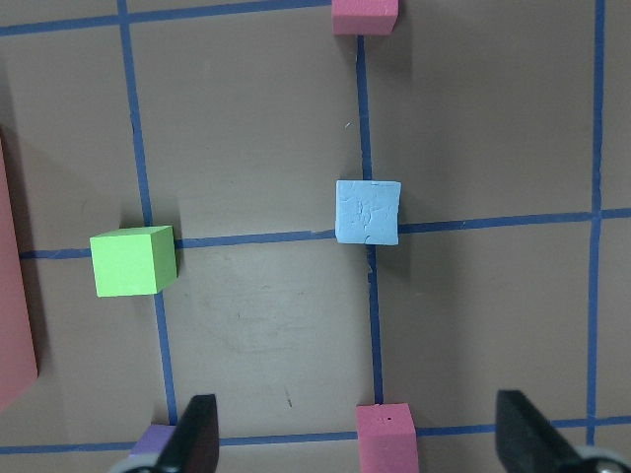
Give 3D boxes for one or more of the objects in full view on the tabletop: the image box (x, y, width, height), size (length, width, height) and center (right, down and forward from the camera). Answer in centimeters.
green cube: [90, 226, 86, 71], [6.4, 6.3, 6.3], [-18.1, 2.1, 47.0] cm

